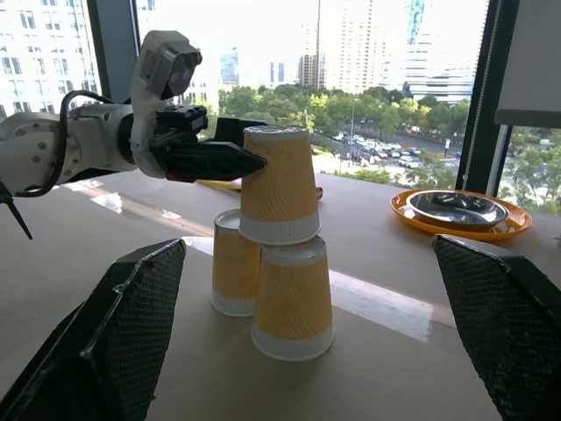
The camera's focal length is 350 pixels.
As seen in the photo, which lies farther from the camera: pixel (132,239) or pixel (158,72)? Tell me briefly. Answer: Pixel (132,239) is further away.
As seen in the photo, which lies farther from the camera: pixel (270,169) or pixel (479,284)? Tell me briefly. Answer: Pixel (270,169) is further away.
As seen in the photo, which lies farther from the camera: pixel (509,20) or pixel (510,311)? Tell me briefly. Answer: Pixel (509,20) is further away.
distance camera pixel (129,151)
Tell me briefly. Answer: Around 0.320 meters.
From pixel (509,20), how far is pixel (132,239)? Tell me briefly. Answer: ~0.750 meters
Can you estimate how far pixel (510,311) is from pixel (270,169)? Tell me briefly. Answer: Best guess: 0.198 meters.
